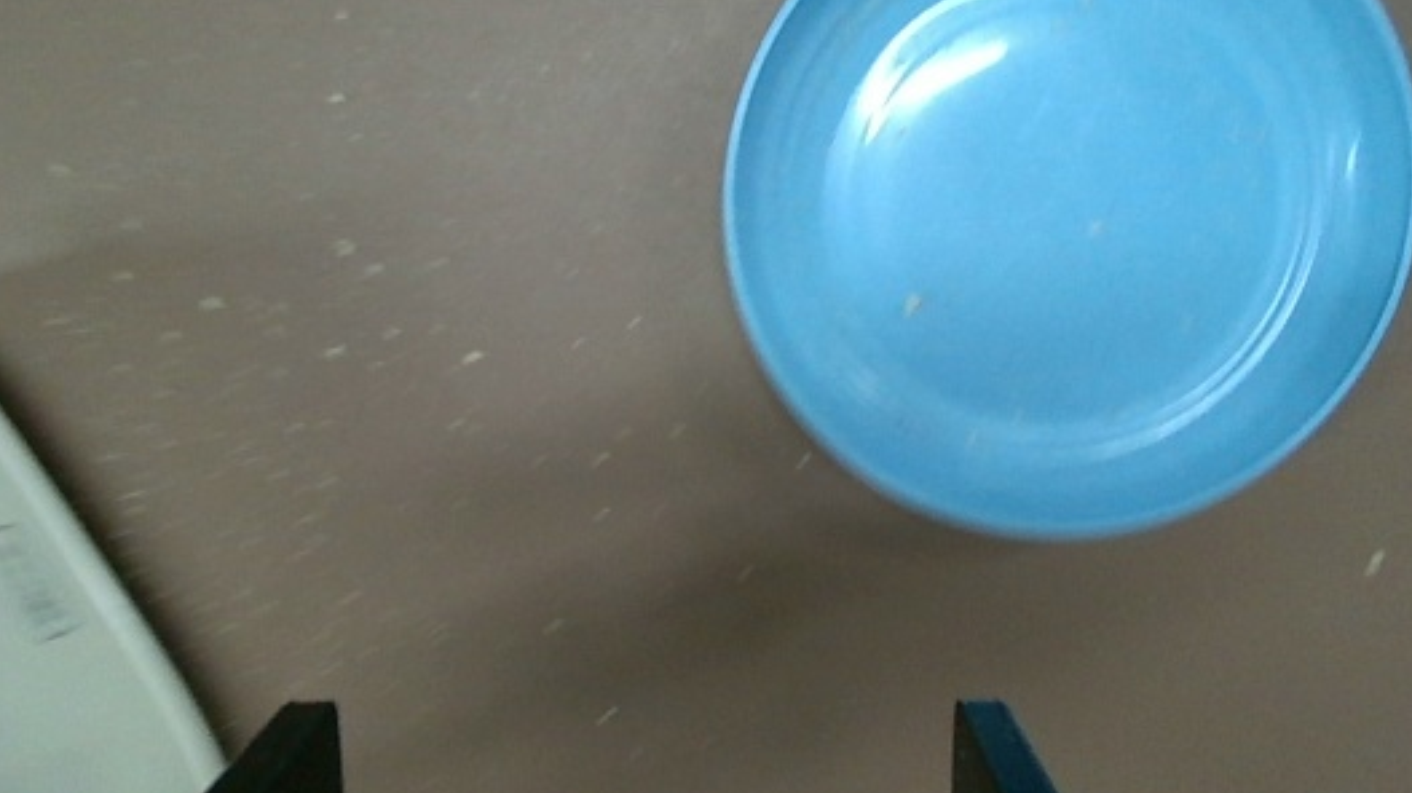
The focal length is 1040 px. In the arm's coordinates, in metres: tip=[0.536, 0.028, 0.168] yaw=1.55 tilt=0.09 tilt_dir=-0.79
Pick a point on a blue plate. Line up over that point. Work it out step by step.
Blue plate: at (1073, 164)
Spot straight below the gripper: (716, 442)
Gap right in the image ≈ 0.109 m
Gap up in the image ≈ 0.086 m
Image right, in the arm's axes = (cos(yaw), sin(yaw)) = (cos(1.55), sin(1.55)) = (0.021, 1.000)
Image up, in the arm's axes = (-sin(yaw), cos(yaw)) = (-1.000, 0.021)
Move = gap right · image right + gap up · image up = 0.109 · (0.021, 1.000) + 0.086 · (-1.000, 0.021) = (-0.084, 0.111) m
New position = tip + move = (0.536, 0.028) + (-0.084, 0.111) = (0.452, 0.139) m
Distance to move = √((-0.084)² + 0.111²) = 0.139 m
Lined up before moving (within 0.02 m)? 0.139 ≥ 0.02, so no
